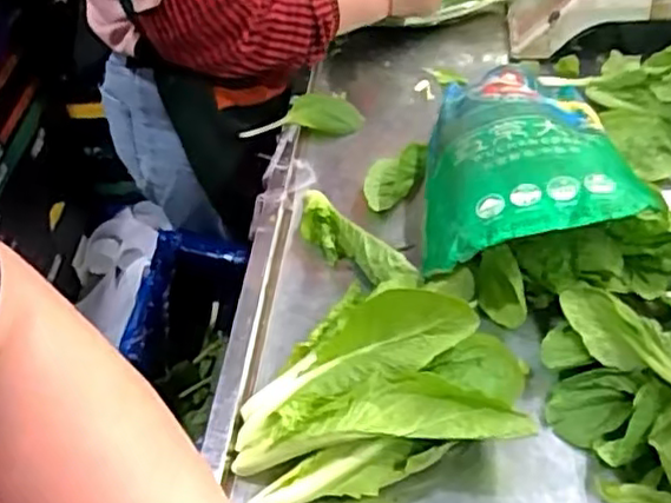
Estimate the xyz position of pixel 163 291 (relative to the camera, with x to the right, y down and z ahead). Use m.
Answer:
(-0.231, 0.054, 1.038)

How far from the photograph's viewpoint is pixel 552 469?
0.553 metres

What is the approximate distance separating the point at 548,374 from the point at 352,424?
0.540 ft

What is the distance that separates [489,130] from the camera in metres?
0.691

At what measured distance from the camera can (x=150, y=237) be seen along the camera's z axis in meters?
1.926

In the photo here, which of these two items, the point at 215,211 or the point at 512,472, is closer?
the point at 512,472

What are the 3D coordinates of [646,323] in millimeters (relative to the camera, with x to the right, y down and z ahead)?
(238, 55, 585)

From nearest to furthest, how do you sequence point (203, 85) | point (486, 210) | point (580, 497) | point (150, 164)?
point (580, 497) → point (486, 210) → point (203, 85) → point (150, 164)

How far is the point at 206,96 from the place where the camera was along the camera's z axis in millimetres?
901

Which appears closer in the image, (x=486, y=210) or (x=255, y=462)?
(x=255, y=462)

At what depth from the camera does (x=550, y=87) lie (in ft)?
2.726

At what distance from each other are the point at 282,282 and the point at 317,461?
0.212 meters

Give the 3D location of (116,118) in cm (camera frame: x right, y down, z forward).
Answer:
(-28.5, -17.3, 100.5)

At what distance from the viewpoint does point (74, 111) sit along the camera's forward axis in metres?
1.862

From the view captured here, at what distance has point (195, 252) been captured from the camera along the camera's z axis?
1.078m

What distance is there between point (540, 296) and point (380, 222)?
173 mm

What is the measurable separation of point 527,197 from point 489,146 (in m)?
0.085

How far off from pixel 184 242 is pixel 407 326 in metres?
0.564

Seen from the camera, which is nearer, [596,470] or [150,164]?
[596,470]

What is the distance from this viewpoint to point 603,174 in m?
0.600

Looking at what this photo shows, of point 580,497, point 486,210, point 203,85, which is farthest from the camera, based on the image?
point 203,85

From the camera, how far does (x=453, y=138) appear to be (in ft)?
2.366

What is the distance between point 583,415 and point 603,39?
1.601 feet
